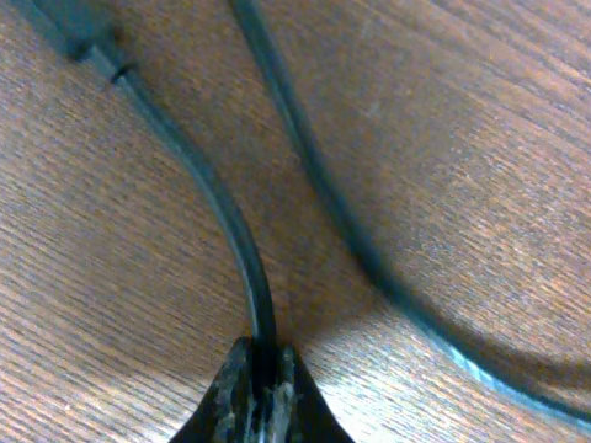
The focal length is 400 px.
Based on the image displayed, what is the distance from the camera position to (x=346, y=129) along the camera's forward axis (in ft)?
0.33

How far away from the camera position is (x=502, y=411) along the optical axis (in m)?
0.11

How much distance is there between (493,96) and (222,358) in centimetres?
9.6

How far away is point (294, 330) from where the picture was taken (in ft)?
0.33

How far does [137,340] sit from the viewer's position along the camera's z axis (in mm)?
98

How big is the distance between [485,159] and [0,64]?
122 mm

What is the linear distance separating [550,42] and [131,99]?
0.349 ft

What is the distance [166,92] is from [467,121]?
0.248ft

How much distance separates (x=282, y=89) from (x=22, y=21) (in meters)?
0.07

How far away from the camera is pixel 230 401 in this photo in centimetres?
6.5

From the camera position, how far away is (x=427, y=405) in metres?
0.11

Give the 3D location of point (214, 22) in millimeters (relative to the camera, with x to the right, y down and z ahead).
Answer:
(-20, -49, 96)

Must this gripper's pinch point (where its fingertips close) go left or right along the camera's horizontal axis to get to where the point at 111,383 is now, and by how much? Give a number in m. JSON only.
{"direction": "left", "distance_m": 0.040}

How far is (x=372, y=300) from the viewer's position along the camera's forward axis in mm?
103

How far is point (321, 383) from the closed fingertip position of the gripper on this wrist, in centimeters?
1.7

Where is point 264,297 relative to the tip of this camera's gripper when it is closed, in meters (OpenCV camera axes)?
(-0.001, -0.016, 0.004)

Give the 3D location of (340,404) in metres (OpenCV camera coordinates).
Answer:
(0.011, 0.047, 0.104)

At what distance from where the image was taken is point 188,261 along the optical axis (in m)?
0.10

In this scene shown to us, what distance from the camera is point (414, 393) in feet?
0.35

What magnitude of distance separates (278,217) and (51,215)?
0.185 feet

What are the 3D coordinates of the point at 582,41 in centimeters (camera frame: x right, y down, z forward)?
(7.3, -4.6, 10.6)
